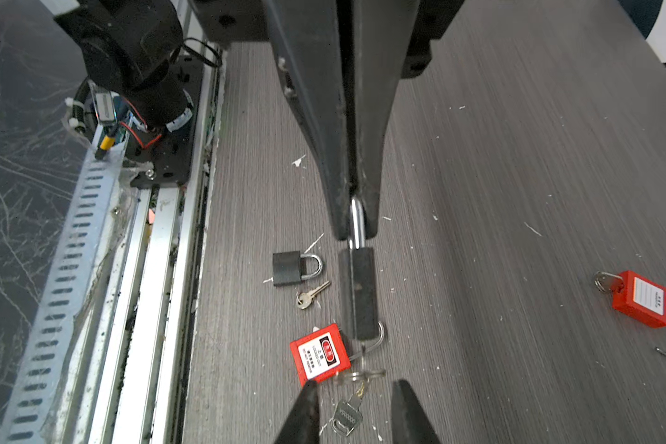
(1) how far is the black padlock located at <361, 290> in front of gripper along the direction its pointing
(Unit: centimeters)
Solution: 1.8 centimeters.
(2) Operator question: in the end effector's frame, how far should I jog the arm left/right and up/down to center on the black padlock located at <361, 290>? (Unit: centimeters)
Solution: Right 0.2 centimeters, then up 2.2 centimeters.
